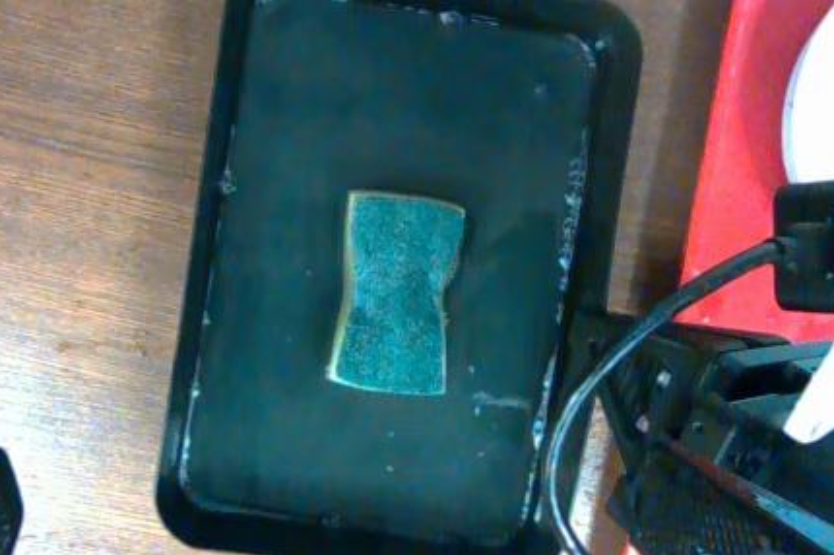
What's bigger in reality, the black tray near 416,82 or the sponge?
Options: the black tray | the sponge
=> the black tray
Picture-wise, is the black tray near 416,82 up or down from the sponge?
Options: down | up
=> up
